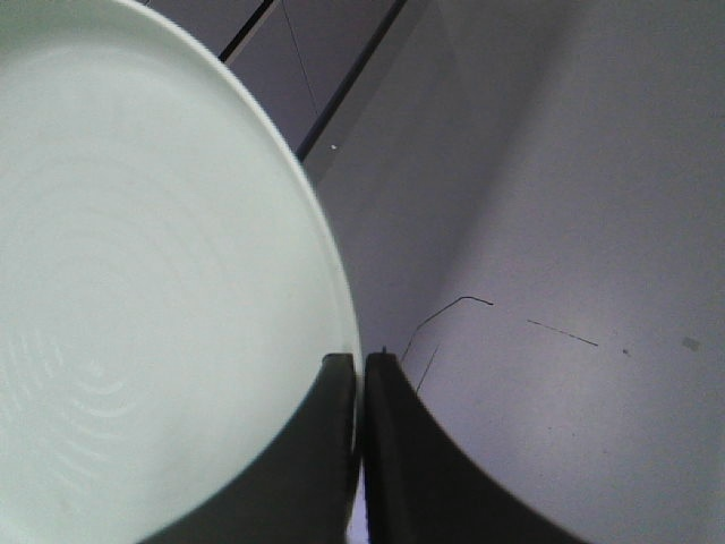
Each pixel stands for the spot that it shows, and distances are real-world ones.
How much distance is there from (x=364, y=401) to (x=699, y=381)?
1178 mm

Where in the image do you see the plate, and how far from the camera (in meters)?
(147, 285), 0.166 meters

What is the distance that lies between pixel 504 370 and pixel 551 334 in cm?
12.5

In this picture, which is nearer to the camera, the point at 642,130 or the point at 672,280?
the point at 672,280

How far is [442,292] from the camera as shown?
1264 mm

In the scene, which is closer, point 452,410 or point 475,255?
point 452,410

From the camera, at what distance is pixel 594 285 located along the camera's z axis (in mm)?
1207

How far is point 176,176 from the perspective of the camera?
0.160m

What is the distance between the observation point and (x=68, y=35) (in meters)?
0.160

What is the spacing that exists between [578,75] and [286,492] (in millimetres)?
1683

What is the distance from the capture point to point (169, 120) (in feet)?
0.520

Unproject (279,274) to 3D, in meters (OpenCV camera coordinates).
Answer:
(-0.023, 0.007, 0.158)

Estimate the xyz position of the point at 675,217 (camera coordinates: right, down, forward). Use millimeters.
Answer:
(709, -78, 1260)

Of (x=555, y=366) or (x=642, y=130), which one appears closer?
(x=555, y=366)

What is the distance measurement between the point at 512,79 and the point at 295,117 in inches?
25.57

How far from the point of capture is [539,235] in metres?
1.297

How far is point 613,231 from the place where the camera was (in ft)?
4.162

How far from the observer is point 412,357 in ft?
3.919
